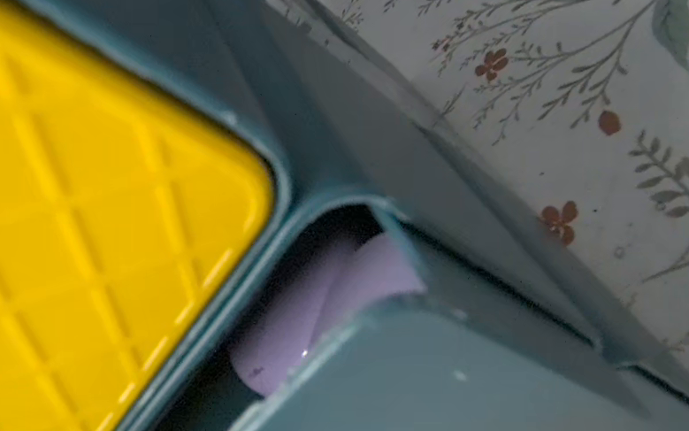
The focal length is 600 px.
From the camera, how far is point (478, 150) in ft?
0.84

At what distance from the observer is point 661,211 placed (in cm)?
19.7

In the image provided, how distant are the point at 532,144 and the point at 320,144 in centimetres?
18.2

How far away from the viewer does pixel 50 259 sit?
58 mm

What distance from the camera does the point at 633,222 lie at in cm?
20.1

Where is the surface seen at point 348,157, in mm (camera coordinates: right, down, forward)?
(0, -6, 76)

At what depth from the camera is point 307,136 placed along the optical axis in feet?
0.24

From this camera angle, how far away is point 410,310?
0.219 ft

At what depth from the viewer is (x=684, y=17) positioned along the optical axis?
21.7cm

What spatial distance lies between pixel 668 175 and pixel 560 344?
12.5 centimetres

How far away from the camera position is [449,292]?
0.241 ft

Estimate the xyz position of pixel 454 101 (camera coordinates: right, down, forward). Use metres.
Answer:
(0.046, -0.045, 0.278)

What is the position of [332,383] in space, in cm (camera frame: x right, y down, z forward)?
(-0.2, 1.8, 6.8)

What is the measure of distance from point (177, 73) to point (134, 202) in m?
0.01

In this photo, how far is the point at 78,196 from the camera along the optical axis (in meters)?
0.06
